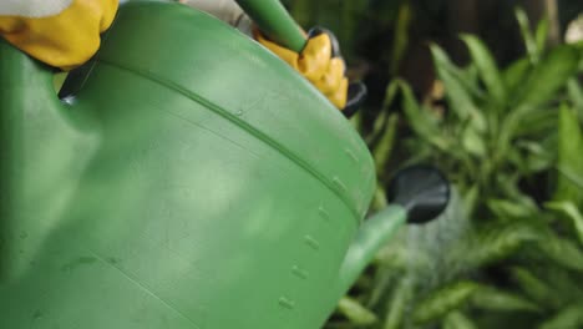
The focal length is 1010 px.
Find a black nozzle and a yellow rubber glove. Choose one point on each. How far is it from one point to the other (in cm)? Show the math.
Black nozzle: pixel (420, 192), depth ≈ 126.5 cm
Yellow rubber glove: pixel (317, 65), depth ≈ 100.1 cm
Offset in the image plane ≈ 19.0 cm
Depth offset = 126.5 - 100.1 = 26.4 cm
Total distance = √(offset in the image plane² + depth offset²) = √(19.0² + 26.4²) = 32.5 cm
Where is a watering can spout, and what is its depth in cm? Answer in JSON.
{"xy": [404, 208], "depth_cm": 123.0}
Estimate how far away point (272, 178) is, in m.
0.895
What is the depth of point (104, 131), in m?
0.872
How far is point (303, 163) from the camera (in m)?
0.908
